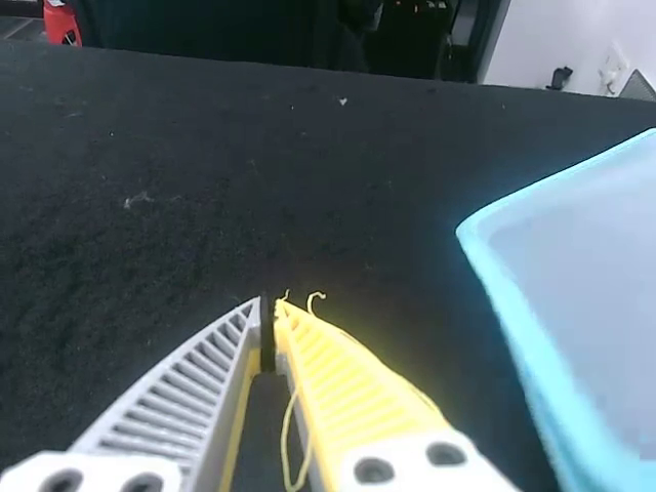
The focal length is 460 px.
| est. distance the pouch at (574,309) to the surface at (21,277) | 35.9 cm. |
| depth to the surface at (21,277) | 32.1 cm. |
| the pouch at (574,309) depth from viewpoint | 27.0 cm. |
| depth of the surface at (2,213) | 37.4 cm. |
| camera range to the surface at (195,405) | 9.2 cm. |
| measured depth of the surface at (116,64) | 50.5 cm. |
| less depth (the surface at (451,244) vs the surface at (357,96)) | The surface at (451,244). |
